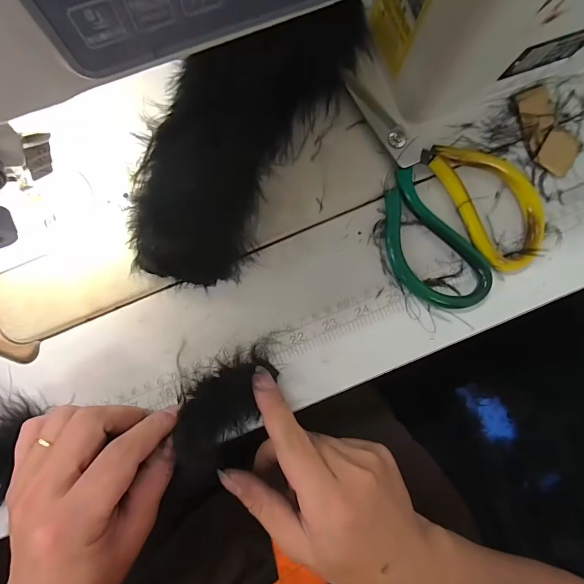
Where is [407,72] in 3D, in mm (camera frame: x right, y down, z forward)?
(75, -141, 238)

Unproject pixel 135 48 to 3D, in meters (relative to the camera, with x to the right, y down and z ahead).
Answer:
(-0.045, -0.070, 0.105)

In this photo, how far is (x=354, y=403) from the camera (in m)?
0.447

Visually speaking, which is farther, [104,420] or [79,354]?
[79,354]

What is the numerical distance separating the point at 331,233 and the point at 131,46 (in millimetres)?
175

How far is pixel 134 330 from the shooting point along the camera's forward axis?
0.245 meters

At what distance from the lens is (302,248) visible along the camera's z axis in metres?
0.257

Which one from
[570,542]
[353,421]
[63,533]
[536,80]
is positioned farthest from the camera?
[570,542]

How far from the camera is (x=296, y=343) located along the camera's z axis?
24.9cm

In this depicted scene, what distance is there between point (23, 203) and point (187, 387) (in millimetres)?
168

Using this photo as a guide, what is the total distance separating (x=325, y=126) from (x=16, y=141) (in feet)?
0.634

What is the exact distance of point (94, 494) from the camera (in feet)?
0.580

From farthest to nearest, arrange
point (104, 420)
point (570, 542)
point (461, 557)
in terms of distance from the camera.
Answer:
point (570, 542) → point (461, 557) → point (104, 420)

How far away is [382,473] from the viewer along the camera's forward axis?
0.718 ft

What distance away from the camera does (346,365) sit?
0.819ft

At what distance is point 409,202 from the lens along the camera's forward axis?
0.260 m

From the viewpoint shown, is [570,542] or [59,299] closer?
[59,299]

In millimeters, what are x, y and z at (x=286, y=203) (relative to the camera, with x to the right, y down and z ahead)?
(-4, -63, 256)

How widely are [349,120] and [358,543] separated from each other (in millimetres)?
281

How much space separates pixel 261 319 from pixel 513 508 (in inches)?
20.50

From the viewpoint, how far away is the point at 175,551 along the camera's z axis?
0.316 metres

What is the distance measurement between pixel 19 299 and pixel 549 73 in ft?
1.346

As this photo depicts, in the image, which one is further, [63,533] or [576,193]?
[576,193]
